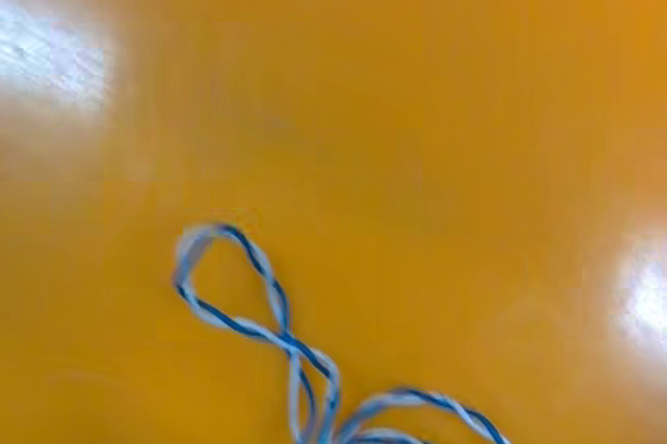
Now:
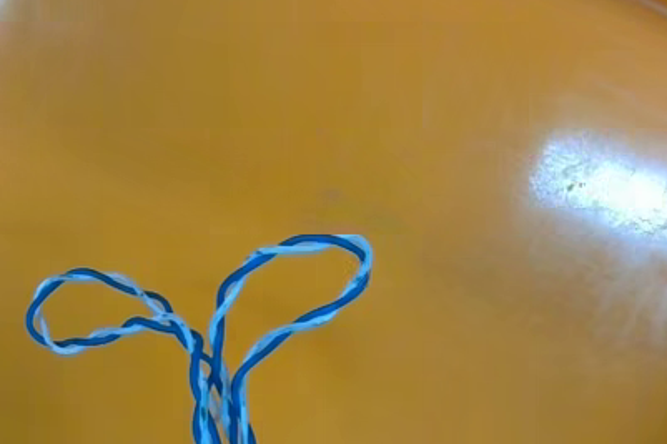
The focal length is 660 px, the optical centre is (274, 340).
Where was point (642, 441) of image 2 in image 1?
out of view
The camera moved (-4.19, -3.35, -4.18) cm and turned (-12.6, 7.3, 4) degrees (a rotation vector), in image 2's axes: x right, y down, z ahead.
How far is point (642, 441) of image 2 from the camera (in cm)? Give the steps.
Match in image 1: out of view, so can't triangulate
Depth by eye ≈ 17.7 cm
